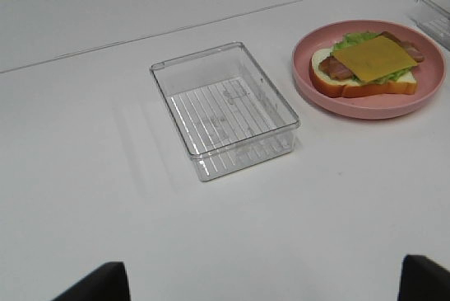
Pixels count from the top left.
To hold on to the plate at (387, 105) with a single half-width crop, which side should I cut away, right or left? Left.
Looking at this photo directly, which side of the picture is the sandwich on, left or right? Right.
